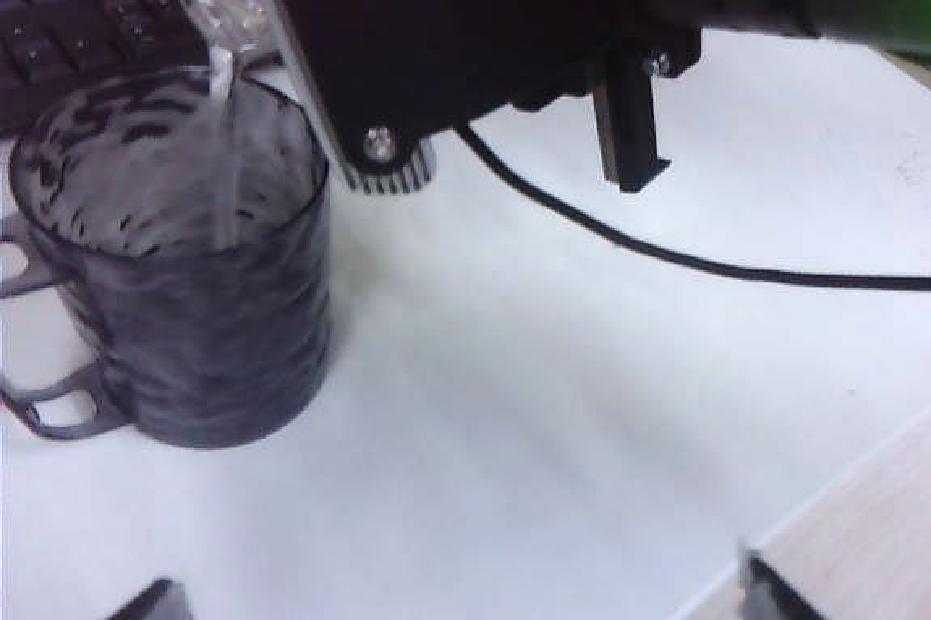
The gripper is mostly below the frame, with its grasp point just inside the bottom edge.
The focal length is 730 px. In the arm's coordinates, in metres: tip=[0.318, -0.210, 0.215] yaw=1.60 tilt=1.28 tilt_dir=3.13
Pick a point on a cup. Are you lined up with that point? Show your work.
Cup: pixel (203, 321)
Spot straight below the gripper: below the image
Offset right in the image: about -0.069 m
Offset up in the image: about 0.089 m
Image right, in the arm's axes = (cos(yaw), sin(yaw)) = (cos(1.60), sin(1.60)) = (-0.029, 1.000)
Image up, in the arm's axes = (-sin(yaw), cos(yaw)) = (-1.000, -0.029)
Move = offset right * image right + offset up * image up = -0.069 * (-0.029, 1.000) + 0.089 * (-1.000, -0.029) = (-0.087, -0.072) m
New position = tip + move = (0.318, -0.210) + (-0.087, -0.072) = (0.231, -0.282) m
Length of the move = sqrt((-0.087)^2 + (-0.072)^2) = 0.113 m
Lined up (within 0.02 m)? 0.113 >= 0.02, so no
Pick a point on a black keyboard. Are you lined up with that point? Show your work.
Black keyboard: pixel (91, 12)
Spot straight below the gripper: below the image
Offset right in the image: about -0.183 m
Offset up in the image: about 0.282 m
Image right, in the arm's axes = (cos(yaw), sin(yaw)) = (cos(1.60), sin(1.60)) = (-0.029, 1.000)
Image up, in the arm's axes = (-sin(yaw), cos(yaw)) = (-1.000, -0.029)
Move = offset right * image right + offset up * image up = -0.183 * (-0.029, 1.000) + 0.282 * (-1.000, -0.029) = (-0.277, -0.191) m
New position = tip + move = (0.318, -0.210) + (-0.277, -0.191) = (0.041, -0.401) m
Length of the move = sqrt((-0.277)^2 + (-0.191)^2) = 0.336 m
Lined up (within 0.02 m)? 0.336 >= 0.02, so no
